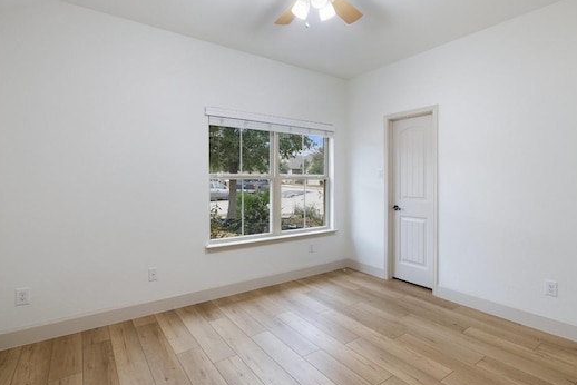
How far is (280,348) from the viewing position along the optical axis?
89.6 inches

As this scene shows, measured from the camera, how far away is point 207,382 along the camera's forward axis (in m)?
1.93

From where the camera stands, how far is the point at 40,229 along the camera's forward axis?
2.49m

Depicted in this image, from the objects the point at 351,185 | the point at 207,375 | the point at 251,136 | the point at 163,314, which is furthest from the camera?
the point at 351,185

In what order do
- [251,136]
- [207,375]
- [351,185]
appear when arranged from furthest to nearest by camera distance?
[351,185]
[251,136]
[207,375]

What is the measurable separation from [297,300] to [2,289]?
7.86ft

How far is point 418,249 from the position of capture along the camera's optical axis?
11.4 feet

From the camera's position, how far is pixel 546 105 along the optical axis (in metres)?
2.34

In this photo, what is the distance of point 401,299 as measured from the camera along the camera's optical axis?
3.11 m

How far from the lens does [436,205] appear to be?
3.18 m

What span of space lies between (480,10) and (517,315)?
2702 mm

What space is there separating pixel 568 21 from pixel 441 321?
8.90 ft

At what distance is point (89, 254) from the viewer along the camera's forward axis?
266cm

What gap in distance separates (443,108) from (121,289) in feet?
12.0

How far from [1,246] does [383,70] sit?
4.11 m

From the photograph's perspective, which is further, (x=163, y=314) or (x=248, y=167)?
(x=248, y=167)

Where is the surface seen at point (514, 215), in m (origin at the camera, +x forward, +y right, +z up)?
(2.56, 2.06, -0.21)

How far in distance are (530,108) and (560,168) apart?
1.88 feet

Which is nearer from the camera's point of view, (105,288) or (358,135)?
(105,288)

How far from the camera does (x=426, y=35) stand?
287 centimetres

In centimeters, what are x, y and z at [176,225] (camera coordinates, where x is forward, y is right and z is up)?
(305, -110, -33)

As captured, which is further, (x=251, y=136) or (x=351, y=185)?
(x=351, y=185)

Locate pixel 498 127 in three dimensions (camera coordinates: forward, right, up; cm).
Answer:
(266, 198, 61)
